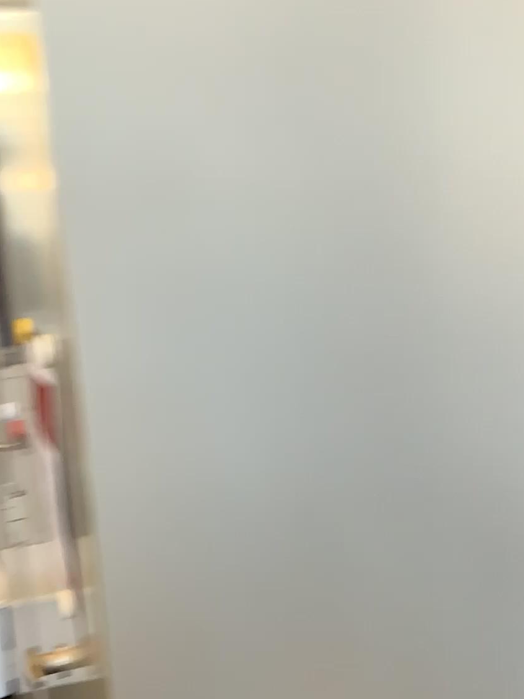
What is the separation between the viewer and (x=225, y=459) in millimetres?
775

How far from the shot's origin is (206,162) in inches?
28.6

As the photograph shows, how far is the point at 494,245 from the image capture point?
0.82 metres

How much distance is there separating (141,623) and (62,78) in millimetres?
413

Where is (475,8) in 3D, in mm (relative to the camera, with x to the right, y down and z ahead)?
(164, -260, 769)

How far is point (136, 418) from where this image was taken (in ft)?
2.46

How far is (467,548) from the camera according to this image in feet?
2.82

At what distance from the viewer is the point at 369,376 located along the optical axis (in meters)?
0.80

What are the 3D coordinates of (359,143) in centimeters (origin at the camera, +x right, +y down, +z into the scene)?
(7, -16, 76)

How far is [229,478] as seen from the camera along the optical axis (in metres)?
0.78

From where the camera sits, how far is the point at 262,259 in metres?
0.75

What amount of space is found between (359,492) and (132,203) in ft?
0.98

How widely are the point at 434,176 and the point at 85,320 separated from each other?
0.96 ft

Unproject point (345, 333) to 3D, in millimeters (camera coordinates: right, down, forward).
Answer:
(67, -12, 784)

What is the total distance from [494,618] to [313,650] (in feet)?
0.59

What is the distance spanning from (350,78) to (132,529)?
1.24ft

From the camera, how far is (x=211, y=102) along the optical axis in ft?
2.36
